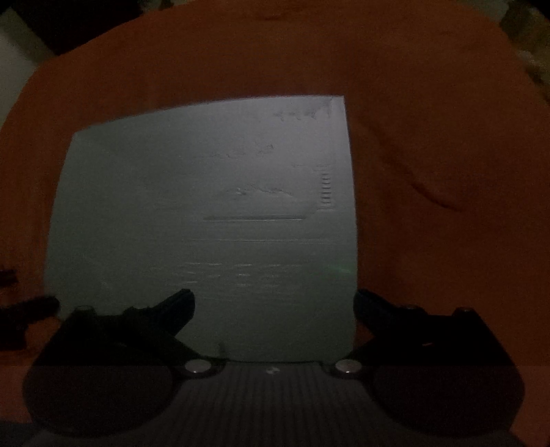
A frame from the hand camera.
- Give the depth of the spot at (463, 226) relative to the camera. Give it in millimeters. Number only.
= 309
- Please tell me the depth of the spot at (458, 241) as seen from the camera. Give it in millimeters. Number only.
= 307
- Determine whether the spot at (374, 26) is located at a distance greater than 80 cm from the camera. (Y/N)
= N
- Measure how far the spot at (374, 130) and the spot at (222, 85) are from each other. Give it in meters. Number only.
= 0.259
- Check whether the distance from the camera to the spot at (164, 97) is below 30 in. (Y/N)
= Y
